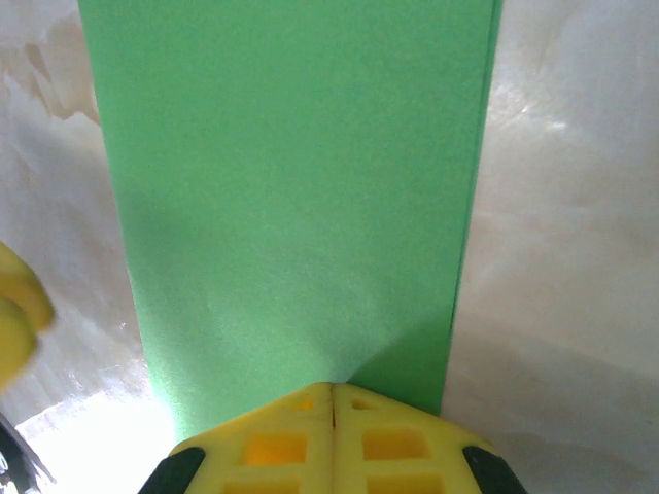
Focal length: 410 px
Is the separation between the spot at pixel (x=29, y=442) and the camera under 700 mm?
Answer: yes
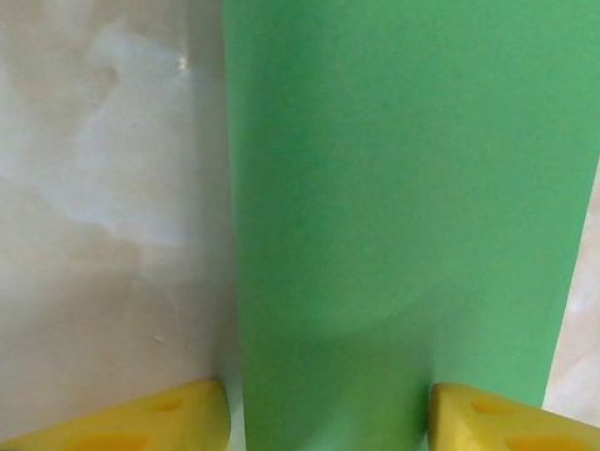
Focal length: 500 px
Is the separation between the spot at pixel (x=398, y=63) and the camera under 40 mm?
Answer: no
